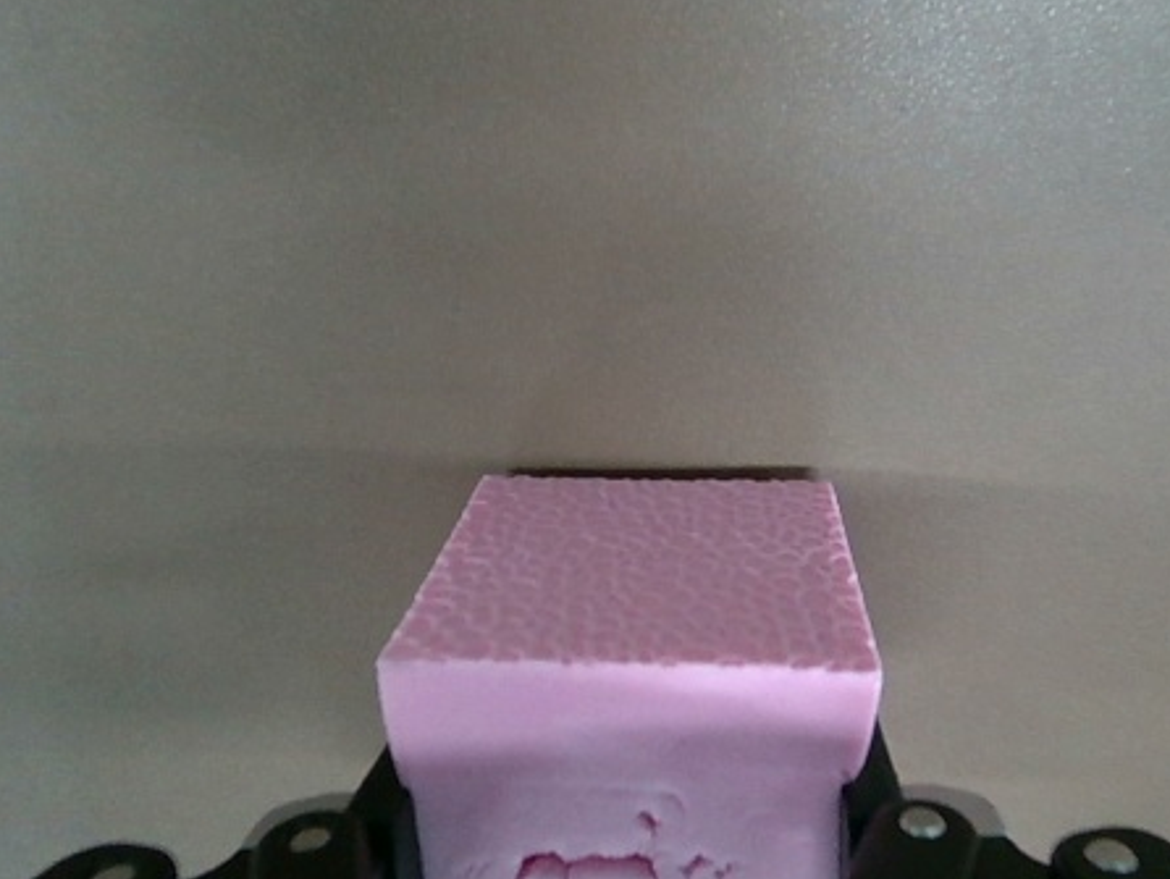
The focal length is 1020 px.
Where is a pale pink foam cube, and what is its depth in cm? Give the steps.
Pixel: (630, 673)
Edge pixels: (386, 730), (872, 730)
Size in pixels = 872 - 386 = 486 px
Actual size ≈ 5.8 cm
Depth = focal length · actual size / size in pixels = 1020 · 5.8 / 486 = 12.2 cm
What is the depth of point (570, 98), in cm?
15.9
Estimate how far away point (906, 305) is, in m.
0.17
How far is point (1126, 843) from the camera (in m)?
0.10
